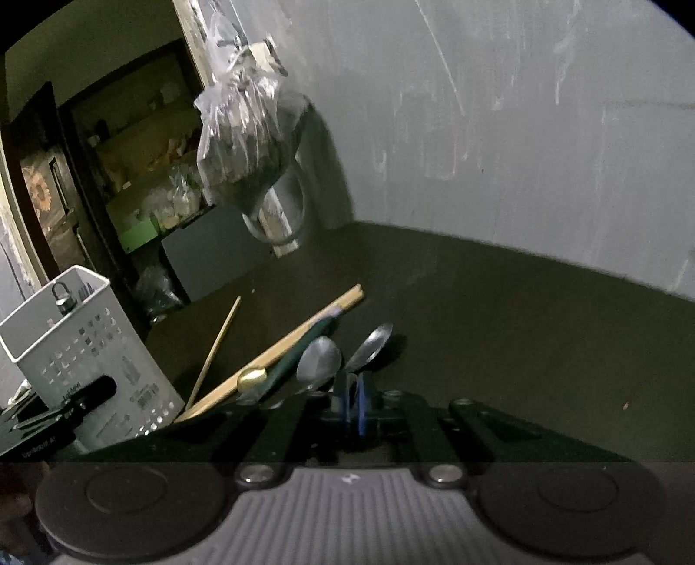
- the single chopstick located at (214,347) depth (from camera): 0.355 m.
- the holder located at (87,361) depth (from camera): 0.194 m.
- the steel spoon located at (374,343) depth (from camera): 0.238 m.
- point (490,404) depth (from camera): 0.166 m.
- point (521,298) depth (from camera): 0.238 m.
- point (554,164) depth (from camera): 0.221 m.
